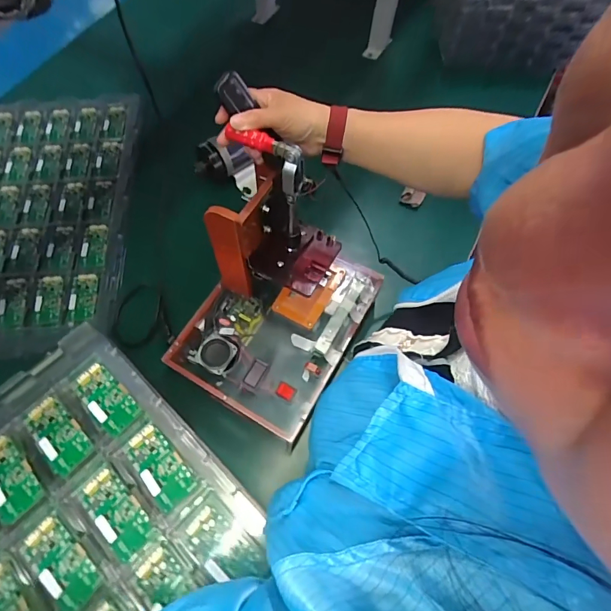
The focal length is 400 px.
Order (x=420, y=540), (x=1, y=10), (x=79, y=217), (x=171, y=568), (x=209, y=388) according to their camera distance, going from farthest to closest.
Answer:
(x=79, y=217), (x=209, y=388), (x=171, y=568), (x=1, y=10), (x=420, y=540)

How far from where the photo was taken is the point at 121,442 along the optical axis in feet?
1.572

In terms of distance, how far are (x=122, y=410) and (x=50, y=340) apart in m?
0.288

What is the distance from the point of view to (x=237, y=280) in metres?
0.616

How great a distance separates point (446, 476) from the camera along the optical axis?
7.49 inches

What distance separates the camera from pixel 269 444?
0.680 m

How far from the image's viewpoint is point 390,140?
44.9 cm

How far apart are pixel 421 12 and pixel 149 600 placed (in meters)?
1.242

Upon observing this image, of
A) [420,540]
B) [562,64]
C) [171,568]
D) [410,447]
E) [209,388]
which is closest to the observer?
[420,540]

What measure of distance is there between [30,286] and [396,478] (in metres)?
0.760

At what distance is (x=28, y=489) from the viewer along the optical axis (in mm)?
444

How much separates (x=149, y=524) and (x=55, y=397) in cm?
20.2

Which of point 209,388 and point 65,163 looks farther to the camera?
point 65,163

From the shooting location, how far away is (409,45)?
110.4cm

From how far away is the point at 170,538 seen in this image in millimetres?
441

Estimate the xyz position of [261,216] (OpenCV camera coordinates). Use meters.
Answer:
(-0.060, -0.116, 0.518)

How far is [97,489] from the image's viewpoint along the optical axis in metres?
0.450

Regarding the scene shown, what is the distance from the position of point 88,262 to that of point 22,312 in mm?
146

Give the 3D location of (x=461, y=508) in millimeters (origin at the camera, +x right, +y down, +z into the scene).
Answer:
(63, 84, 177)

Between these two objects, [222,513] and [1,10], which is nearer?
[1,10]

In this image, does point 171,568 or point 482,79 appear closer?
point 171,568

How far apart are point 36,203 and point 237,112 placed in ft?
1.966

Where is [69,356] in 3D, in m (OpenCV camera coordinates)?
(-0.343, 0.073, 0.548)
